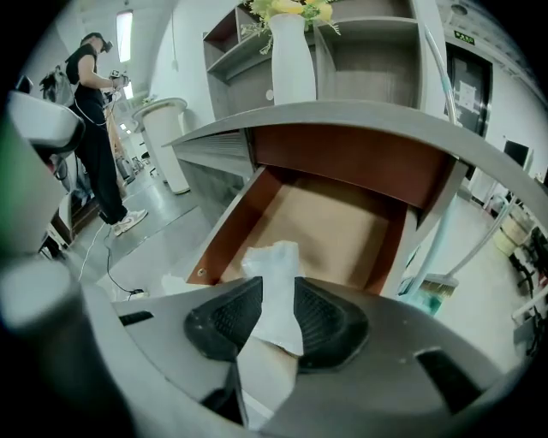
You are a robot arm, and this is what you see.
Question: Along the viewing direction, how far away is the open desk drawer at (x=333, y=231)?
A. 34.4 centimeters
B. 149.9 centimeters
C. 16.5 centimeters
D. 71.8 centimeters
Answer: C

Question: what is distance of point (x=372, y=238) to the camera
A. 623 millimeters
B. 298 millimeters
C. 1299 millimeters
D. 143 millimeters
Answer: D

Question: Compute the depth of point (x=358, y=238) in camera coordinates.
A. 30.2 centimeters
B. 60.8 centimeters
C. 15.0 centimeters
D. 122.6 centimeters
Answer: C

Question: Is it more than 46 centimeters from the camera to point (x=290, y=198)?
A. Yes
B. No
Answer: B

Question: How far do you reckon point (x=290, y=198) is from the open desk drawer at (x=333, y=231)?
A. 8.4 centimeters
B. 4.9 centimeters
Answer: A

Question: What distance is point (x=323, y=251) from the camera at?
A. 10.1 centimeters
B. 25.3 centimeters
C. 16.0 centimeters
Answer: C

